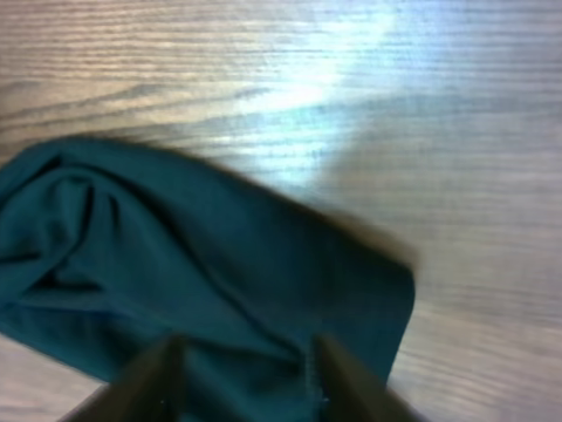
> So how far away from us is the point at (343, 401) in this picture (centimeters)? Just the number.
6.7
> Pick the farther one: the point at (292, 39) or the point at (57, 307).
point at (57, 307)
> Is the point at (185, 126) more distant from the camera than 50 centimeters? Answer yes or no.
no
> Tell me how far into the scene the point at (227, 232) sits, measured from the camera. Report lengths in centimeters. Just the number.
22.8
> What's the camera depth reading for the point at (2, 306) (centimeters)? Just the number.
25.5
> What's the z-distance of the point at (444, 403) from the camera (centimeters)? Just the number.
24.6
